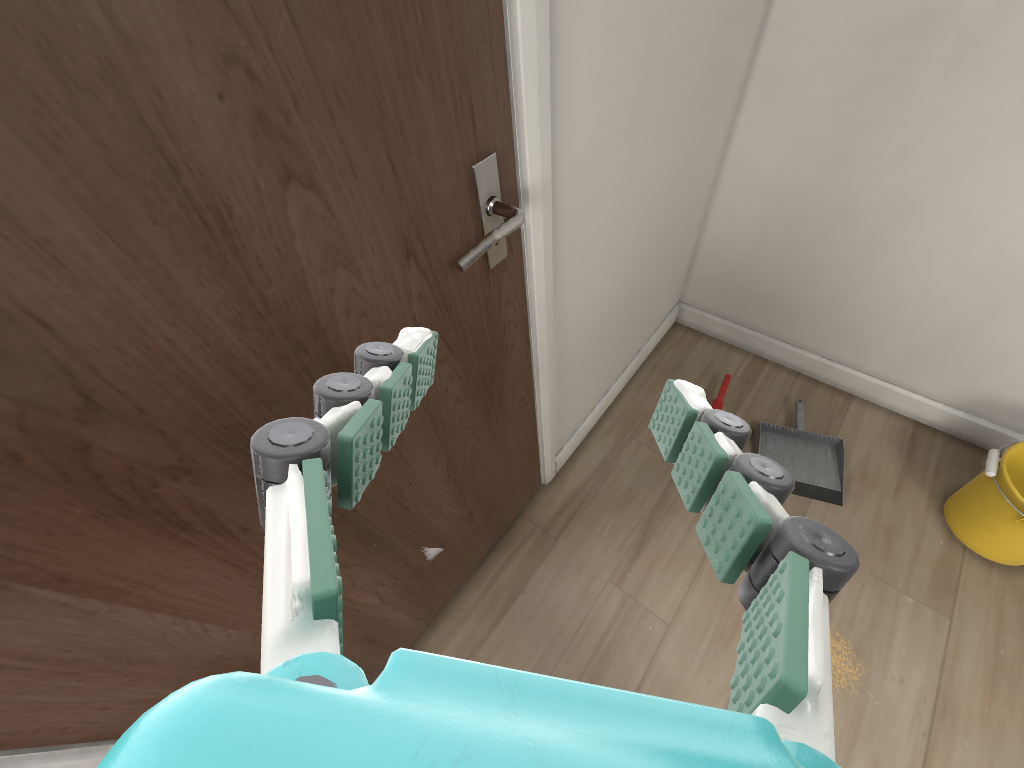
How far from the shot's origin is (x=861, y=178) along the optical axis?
1.081m

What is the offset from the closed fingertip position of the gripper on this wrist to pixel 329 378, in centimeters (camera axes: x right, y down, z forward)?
(-6.1, -0.5, -4.0)

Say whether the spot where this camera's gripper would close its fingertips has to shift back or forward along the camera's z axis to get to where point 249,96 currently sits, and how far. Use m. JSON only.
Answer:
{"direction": "forward", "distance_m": 0.147}

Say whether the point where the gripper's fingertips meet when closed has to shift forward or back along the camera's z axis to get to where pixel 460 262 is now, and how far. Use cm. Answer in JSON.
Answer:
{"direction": "forward", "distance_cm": 31.9}

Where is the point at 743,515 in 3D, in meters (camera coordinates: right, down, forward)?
(0.054, 0.031, 0.096)

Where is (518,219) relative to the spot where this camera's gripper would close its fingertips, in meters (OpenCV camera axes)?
(-0.005, -0.206, 0.357)

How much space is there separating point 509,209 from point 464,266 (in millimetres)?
111

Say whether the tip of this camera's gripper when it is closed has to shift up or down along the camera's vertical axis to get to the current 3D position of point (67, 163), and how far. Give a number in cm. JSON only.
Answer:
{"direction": "up", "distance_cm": 13.5}

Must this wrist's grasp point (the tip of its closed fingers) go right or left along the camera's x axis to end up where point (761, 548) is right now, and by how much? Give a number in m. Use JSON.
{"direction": "right", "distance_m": 0.048}

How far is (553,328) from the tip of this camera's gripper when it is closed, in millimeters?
707

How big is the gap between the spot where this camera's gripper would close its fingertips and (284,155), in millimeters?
326

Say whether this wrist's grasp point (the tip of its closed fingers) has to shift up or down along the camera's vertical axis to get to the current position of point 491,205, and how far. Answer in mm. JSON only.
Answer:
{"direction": "up", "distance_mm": 235}

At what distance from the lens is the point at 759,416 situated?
4.791 ft

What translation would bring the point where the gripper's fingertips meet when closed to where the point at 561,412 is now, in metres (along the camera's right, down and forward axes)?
(0.130, 0.078, 1.032)

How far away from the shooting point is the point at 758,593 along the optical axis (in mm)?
94

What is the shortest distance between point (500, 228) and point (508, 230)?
0.038ft

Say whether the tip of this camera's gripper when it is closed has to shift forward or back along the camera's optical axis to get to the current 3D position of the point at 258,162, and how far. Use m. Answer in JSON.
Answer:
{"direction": "forward", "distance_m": 0.170}

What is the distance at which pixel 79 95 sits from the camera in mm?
235

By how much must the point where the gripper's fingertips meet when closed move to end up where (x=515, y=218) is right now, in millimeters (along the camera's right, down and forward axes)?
(-8, -207, 355)
